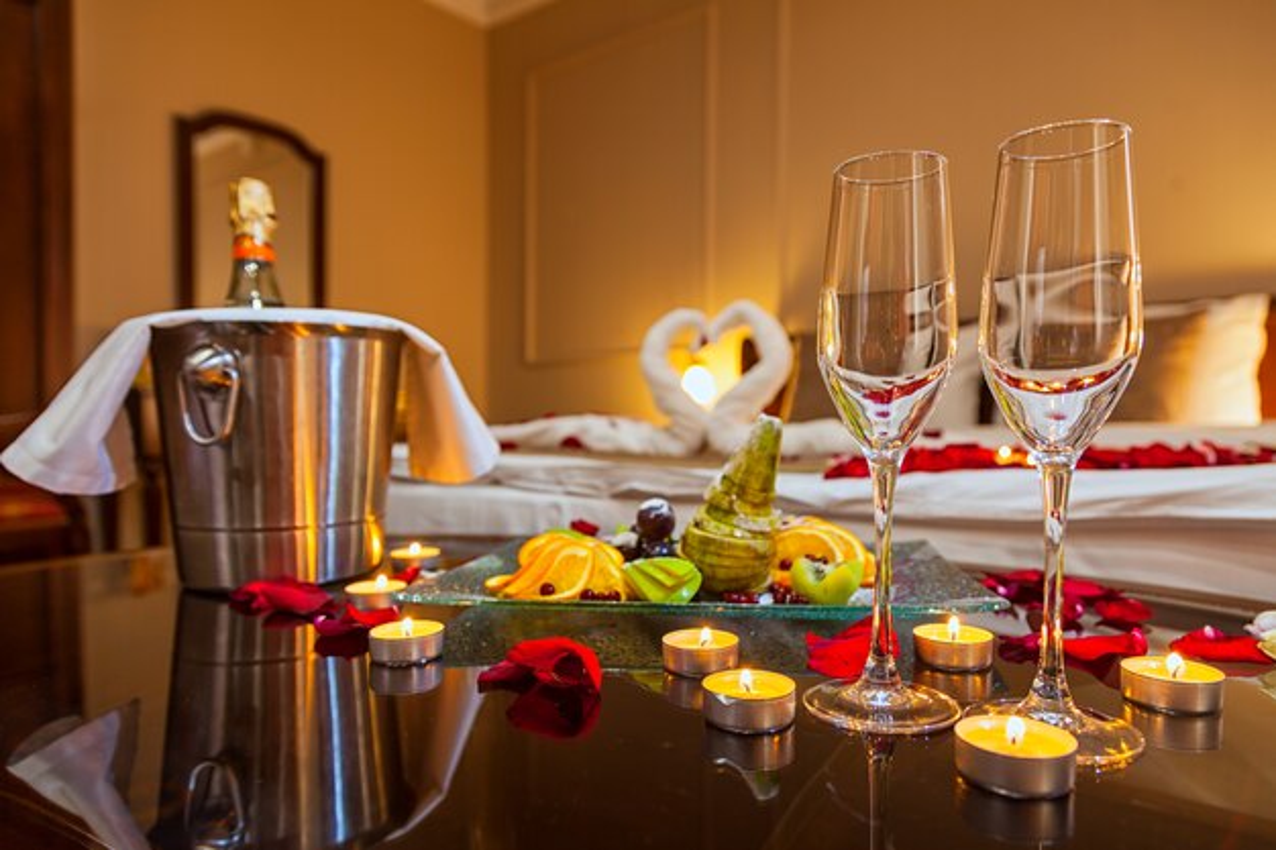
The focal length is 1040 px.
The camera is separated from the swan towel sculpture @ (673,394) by 1548 mm.
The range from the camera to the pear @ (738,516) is 613 mm.
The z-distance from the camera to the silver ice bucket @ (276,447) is 667 mm.
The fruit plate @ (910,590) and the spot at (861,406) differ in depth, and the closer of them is the spot at (861,406).
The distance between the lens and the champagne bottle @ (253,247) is 767 mm.
